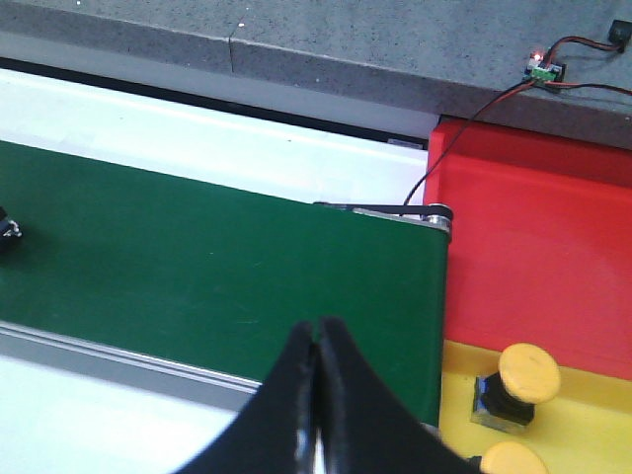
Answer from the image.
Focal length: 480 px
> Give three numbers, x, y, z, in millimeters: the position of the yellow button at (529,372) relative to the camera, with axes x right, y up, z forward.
(136, -92, 307)
